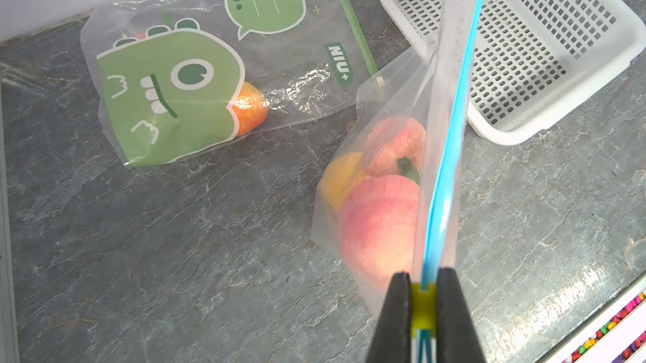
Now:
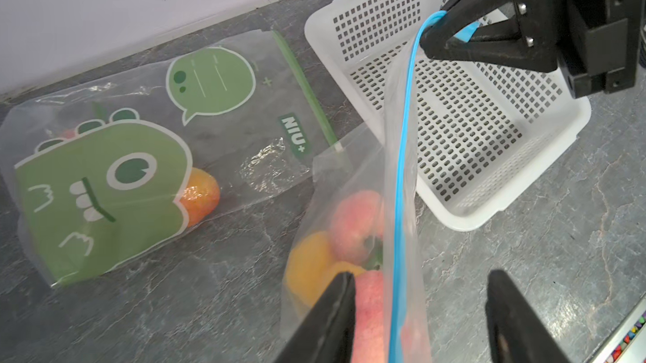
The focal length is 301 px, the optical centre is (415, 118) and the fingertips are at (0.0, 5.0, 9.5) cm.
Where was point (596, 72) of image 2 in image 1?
out of view
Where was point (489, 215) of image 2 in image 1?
[533, 131]
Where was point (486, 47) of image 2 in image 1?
out of view
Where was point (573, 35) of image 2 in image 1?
out of view
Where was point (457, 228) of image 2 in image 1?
[500, 141]
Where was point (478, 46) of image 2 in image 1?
out of view
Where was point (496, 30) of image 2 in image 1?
out of view
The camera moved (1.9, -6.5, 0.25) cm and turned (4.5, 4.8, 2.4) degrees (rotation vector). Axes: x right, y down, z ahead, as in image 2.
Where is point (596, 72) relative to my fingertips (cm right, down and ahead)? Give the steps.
Match in image 1: out of view, so can't triangulate
Depth by eye ~ 14.0 cm
Right of the camera = (x - centre x) * depth / focal length = (596 - 415) * 14.0 / 301 = 8.4 cm
Down from the camera = (y - centre y) * depth / focal length = (72 - 118) * 14.0 / 301 = -2.1 cm
Offset = (right, down, depth) - fingertips = (8.4, -2.1, 14.0) - (0.0, 5.0, 9.5) = (8.4, -7.1, 4.5) cm
Is that point where the fingertips would close? no
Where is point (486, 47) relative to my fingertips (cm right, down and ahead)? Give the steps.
Match in image 1: out of view, so can't triangulate
Depth by eye ~ 17.2 cm
Right of the camera ~ 4.1 cm
Down from the camera ~ -3.8 cm
Offset = (right, down, depth) - fingertips = (4.1, -3.8, 17.2) - (0.0, 5.0, 9.5) = (4.1, -8.8, 7.7) cm
Is that point where the fingertips would close? no
